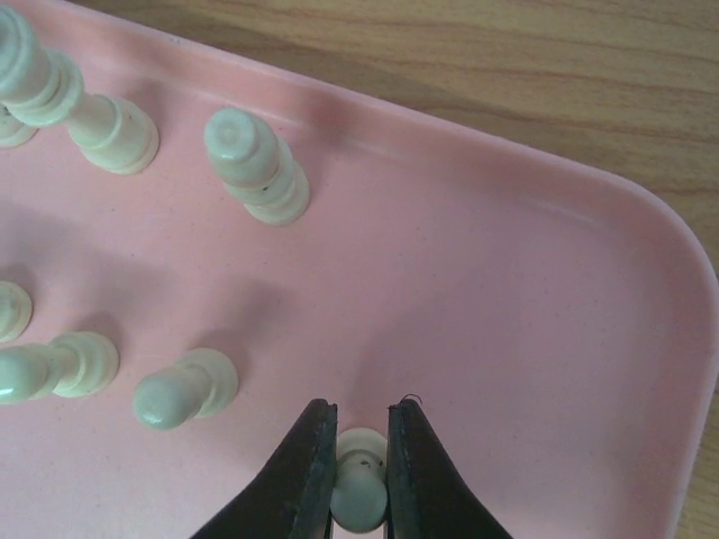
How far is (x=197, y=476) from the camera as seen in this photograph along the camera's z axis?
106mm

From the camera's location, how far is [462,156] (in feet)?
0.344

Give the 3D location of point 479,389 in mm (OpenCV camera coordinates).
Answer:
(29, 29, 106)

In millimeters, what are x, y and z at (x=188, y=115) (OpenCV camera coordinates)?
(-44, -40, 113)

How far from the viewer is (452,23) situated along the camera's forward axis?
0.383 ft

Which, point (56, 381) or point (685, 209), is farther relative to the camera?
point (685, 209)

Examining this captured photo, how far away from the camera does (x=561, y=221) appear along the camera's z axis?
10.8 cm

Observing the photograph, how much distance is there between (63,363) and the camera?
0.305 ft

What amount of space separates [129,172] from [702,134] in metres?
0.148

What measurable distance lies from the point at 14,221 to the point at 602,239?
149 millimetres

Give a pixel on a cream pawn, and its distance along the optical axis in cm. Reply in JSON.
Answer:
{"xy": [358, 491], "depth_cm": 8.1}

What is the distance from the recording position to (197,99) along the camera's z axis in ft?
0.369

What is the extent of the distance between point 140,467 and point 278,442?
0.113 ft

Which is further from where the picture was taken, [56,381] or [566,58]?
[566,58]

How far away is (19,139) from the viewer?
0.367 ft

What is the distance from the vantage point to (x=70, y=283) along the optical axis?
0.111 meters

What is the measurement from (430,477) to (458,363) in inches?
1.89
